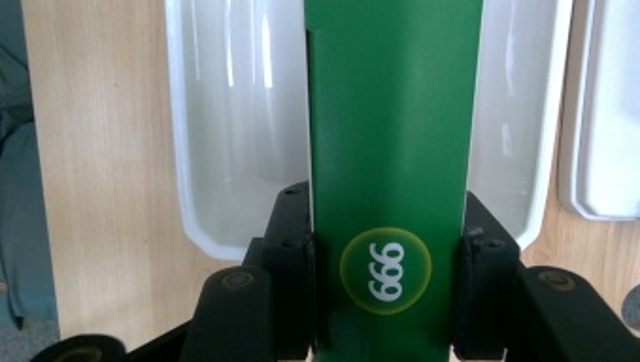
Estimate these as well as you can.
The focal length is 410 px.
Input: Any idea how far pixel 29,159 is from pixel 384,170 (mm)? Return JSON.
Output: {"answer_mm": 462}
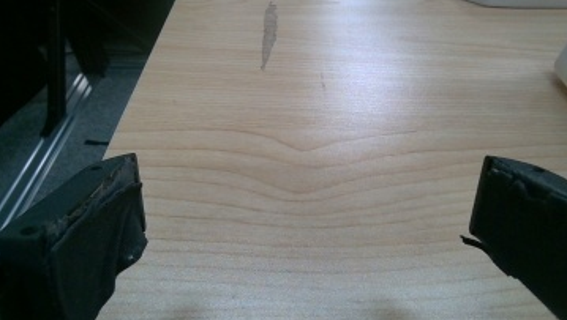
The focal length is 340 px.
Input: Any idea how far pixel 354,68 is from pixel 308,278 (mm)? Return JSON.
Output: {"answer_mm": 135}
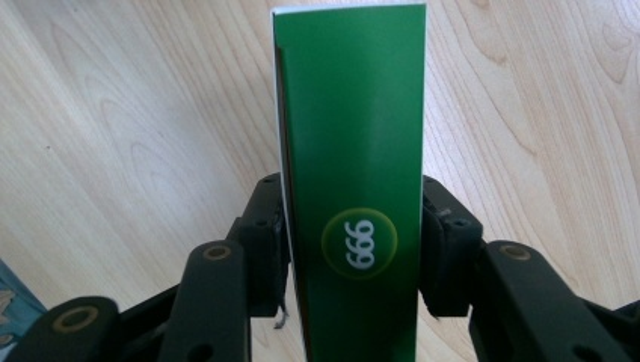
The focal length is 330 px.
Input: Any idea how far pixel 150,83 is from pixel 384,208 (mm)? Return JSON.
Output: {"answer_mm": 176}
